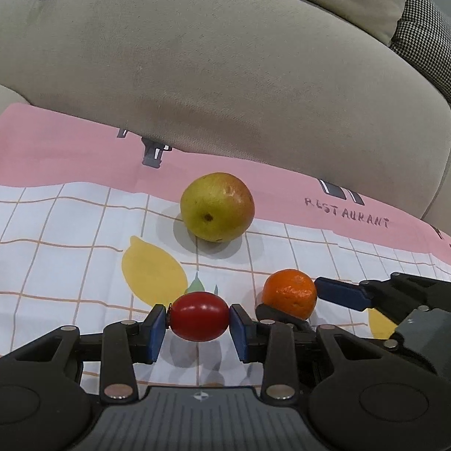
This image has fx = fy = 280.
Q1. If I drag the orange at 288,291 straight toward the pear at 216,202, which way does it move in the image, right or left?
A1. Left.

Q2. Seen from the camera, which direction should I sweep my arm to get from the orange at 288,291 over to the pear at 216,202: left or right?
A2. Left.

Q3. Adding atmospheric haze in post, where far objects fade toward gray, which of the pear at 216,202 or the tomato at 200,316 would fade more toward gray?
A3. The pear.

